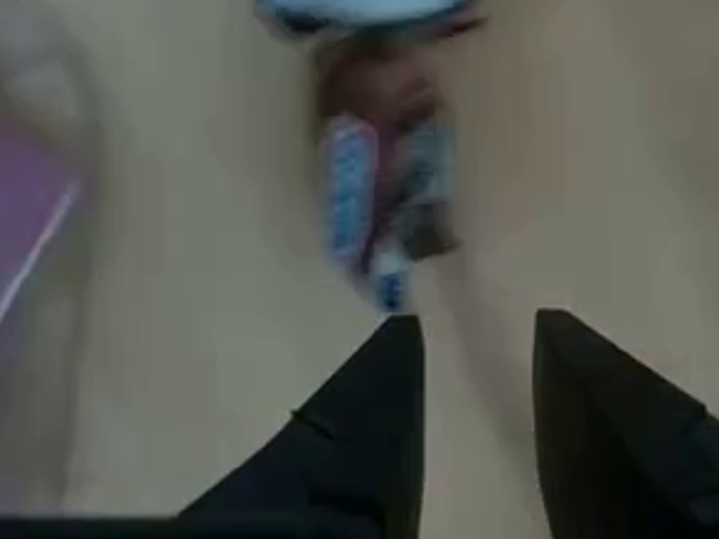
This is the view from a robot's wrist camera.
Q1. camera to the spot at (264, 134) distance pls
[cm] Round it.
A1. About 17 cm.

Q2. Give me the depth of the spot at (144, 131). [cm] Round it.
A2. It's 18 cm away.

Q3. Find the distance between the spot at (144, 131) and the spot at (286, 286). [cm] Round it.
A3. 5 cm or so.

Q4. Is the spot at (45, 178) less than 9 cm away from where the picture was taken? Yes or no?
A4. no

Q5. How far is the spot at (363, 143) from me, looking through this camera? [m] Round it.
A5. Somewhere near 0.15 m.

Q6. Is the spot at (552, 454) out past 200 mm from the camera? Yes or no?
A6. no

